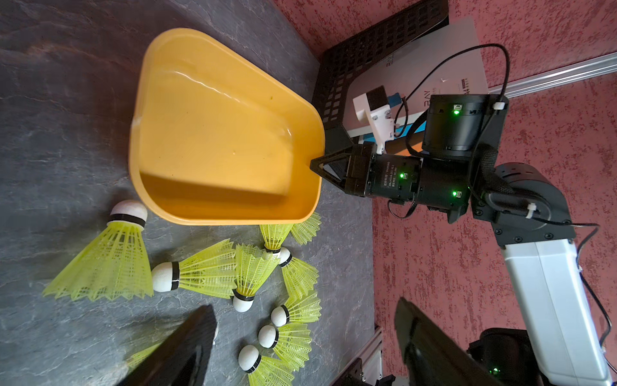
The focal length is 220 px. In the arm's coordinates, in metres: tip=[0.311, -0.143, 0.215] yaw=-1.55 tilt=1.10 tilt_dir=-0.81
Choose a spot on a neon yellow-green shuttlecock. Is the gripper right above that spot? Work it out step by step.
Neon yellow-green shuttlecock: pixel (204, 274)
Going straight down, the gripper lands at: (150, 275)
Offset right in the image ~ 0.052 m
Offset up in the image ~ -0.007 m
Image right, in the arm's axes = (cos(yaw), sin(yaw)) = (cos(-1.55), sin(-1.55)) = (0.021, -1.000)
Image up, in the arm's axes = (-sin(yaw), cos(yaw)) = (1.000, 0.021)
Move = offset right * image right + offset up * image up = 0.052 * (0.021, -1.000) + (-0.007) * (1.000, 0.021) = (-0.006, -0.052) m
New position = tip + move = (0.311, -0.143) + (-0.006, -0.052) = (0.305, -0.195) m
Length of the move = sqrt((-0.006)**2 + (-0.052)**2) = 0.052 m
Lined up (within 0.02 m)? 0.052 >= 0.02, so no
